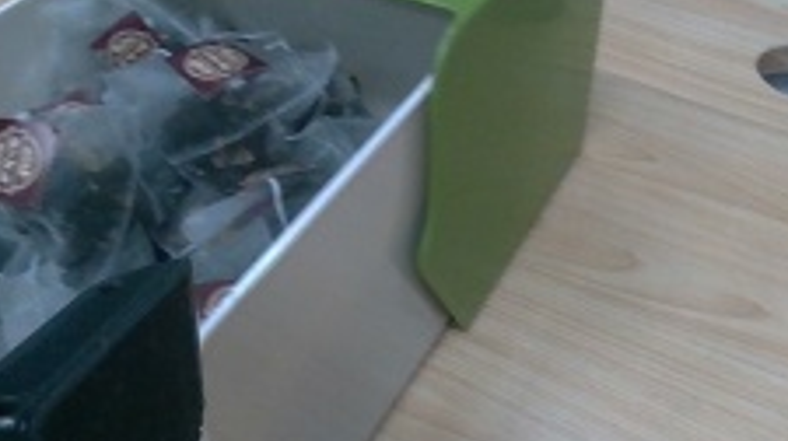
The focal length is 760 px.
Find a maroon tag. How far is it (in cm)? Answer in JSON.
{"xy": [15, 155], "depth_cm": 18.4}
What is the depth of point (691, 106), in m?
0.37
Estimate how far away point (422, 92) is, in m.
0.19
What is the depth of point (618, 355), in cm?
27.3
